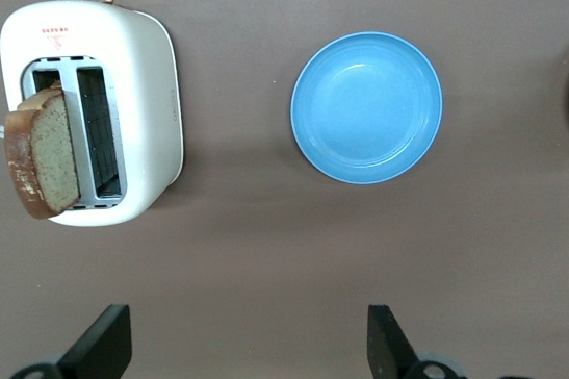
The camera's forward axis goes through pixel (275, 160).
**Question:** How is the slice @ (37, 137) positioned relative to the camera? Give its x, y, z in centimetres, where the axes are x right, y up, z forward.
**Answer:** [-19.7, 1.9, 33.1]

**Question:** Compute the position of the toaster relative to the camera in centimetres. Axis convention: x right, y up, z forward.
**Answer:** [-15.5, 10.1, 37.0]

